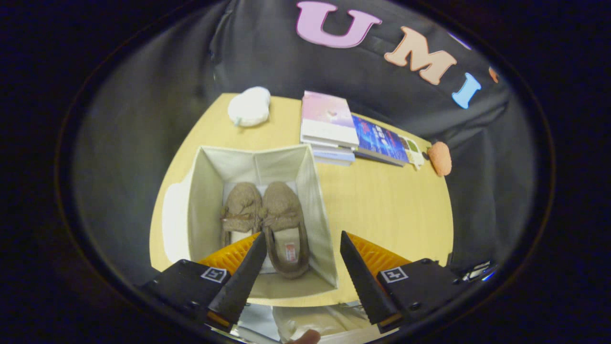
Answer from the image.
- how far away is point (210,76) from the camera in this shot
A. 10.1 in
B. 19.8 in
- B.
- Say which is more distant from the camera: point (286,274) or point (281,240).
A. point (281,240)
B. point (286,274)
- A.
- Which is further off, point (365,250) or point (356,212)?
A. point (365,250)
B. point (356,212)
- B.
